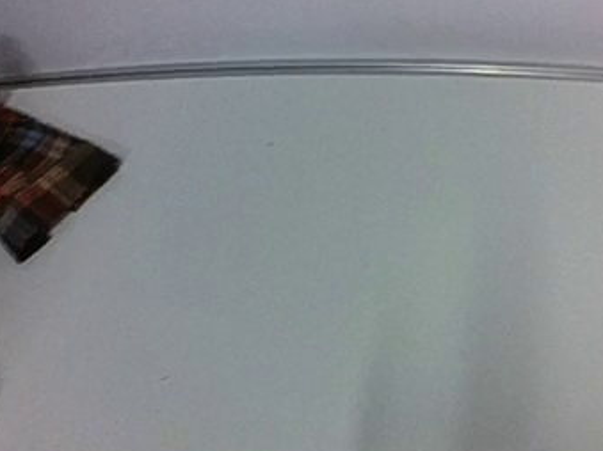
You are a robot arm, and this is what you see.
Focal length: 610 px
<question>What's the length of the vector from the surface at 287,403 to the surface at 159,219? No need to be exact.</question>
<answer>205 mm</answer>
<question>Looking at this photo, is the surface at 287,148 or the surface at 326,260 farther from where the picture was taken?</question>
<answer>the surface at 287,148</answer>
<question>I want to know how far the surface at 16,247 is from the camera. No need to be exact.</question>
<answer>504 mm</answer>
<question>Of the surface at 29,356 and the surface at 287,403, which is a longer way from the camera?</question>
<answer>the surface at 29,356</answer>
